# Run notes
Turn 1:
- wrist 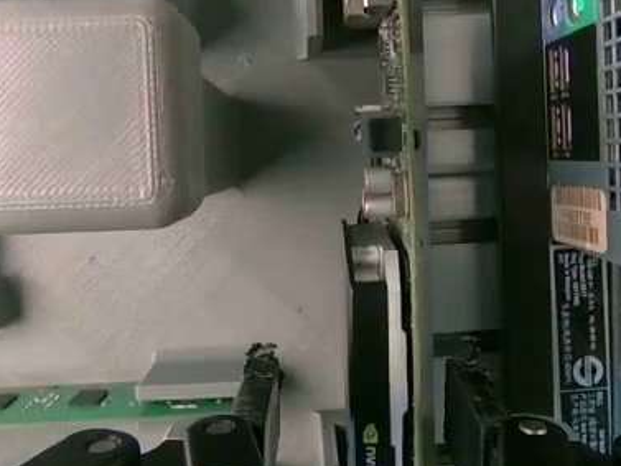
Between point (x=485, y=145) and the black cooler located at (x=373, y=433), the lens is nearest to the black cooler located at (x=373, y=433).
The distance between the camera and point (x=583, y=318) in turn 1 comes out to 20.7cm.
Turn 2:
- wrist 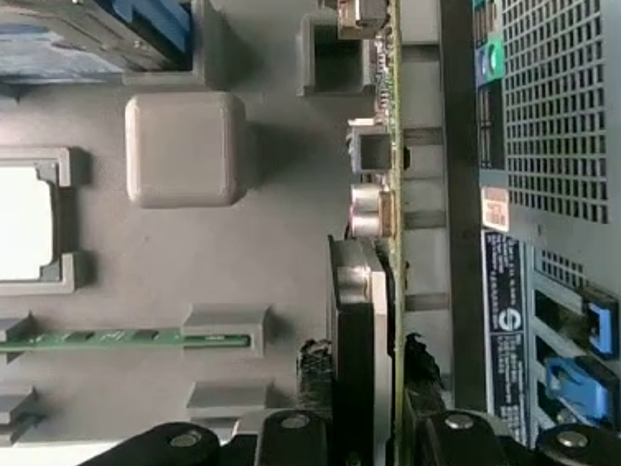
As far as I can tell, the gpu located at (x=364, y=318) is 13.5cm from the camera.
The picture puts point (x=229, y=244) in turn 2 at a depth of 30.0cm.
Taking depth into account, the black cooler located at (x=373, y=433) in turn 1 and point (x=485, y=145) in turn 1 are 11.2cm apart.
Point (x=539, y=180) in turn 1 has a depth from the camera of 20.6cm.
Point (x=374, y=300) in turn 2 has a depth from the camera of 13.7cm.
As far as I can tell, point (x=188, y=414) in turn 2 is 28.9cm from the camera.
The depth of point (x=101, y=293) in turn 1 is 22.0cm.
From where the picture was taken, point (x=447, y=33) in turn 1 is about 21.5cm away.
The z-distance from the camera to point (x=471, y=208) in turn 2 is 28.8cm.
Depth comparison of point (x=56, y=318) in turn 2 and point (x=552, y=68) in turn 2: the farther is point (x=56, y=318) in turn 2.
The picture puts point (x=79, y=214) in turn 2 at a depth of 29.9cm.
